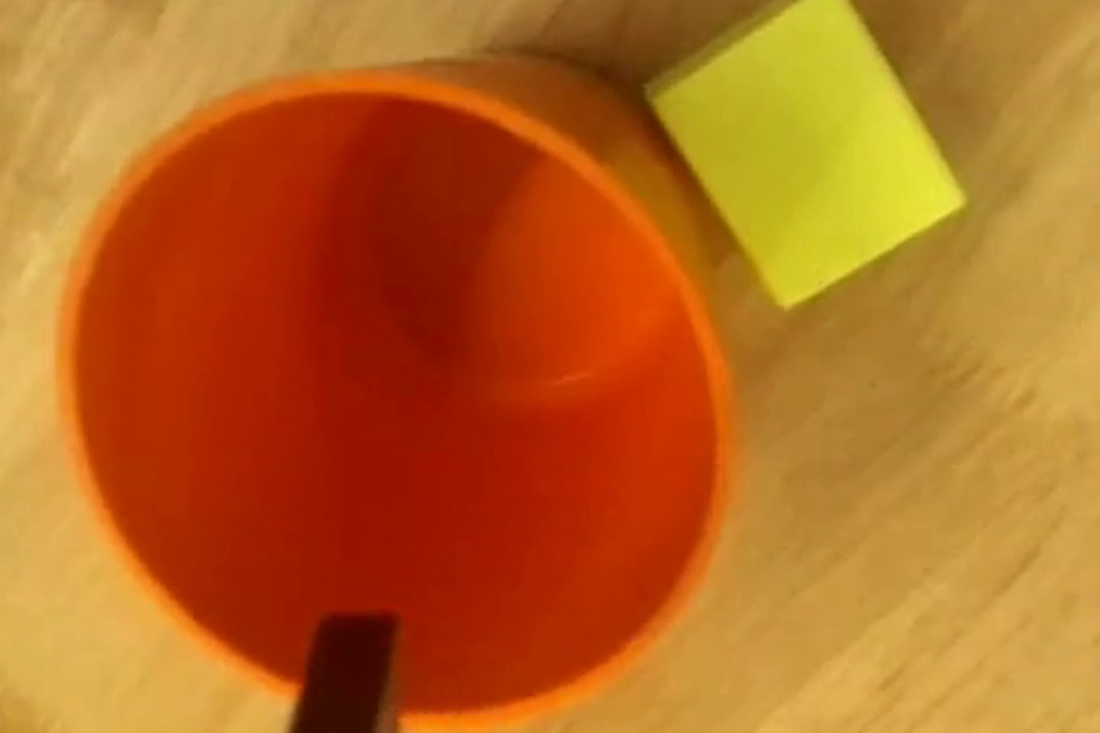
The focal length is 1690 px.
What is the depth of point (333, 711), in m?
0.136
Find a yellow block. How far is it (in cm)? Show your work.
Pixel: (787, 109)
Edges: (736, 28), (875, 256)
Span in pixels = √((875 - 736)² + (256 - 28)²) = 267 px
Actual span ≈ 3.5 cm
Distance = focal length × actual span / span in pixels = 1690 × 3.5 / 267 = 22.2 cm
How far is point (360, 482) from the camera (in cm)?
24.5
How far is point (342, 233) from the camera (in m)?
0.259
